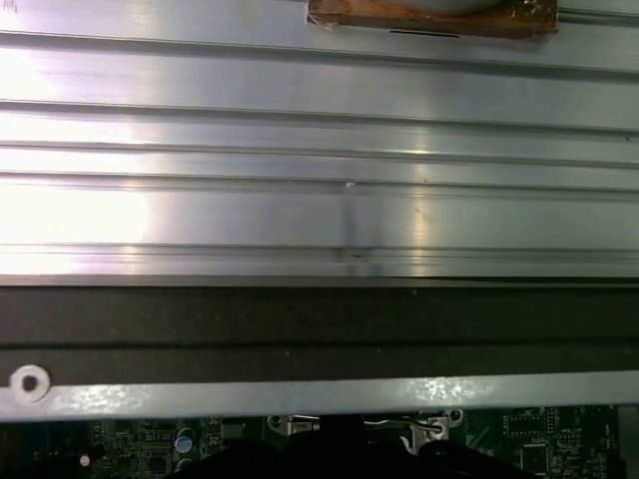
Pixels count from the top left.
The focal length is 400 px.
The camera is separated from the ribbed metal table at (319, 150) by 24 cm.
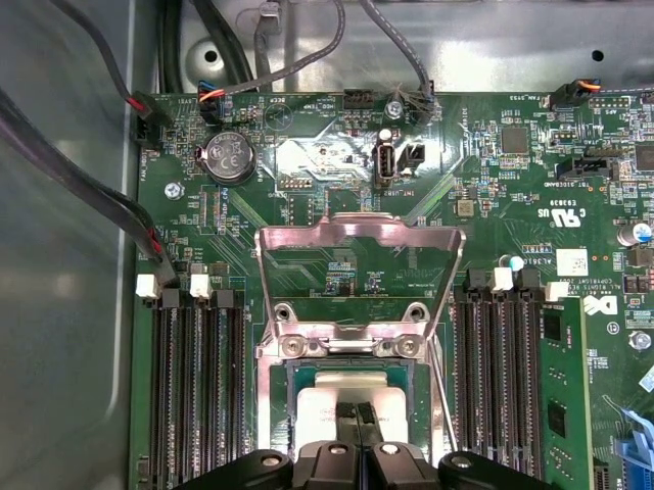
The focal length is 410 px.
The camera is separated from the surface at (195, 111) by 18 cm.
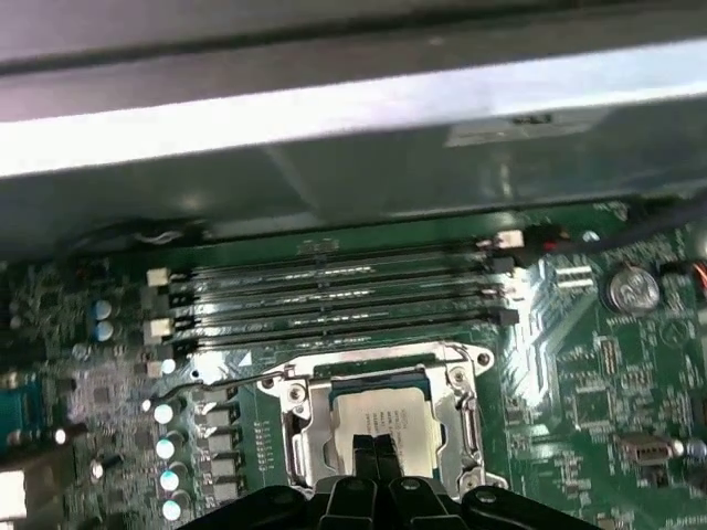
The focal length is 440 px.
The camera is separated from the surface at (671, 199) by 18 cm.
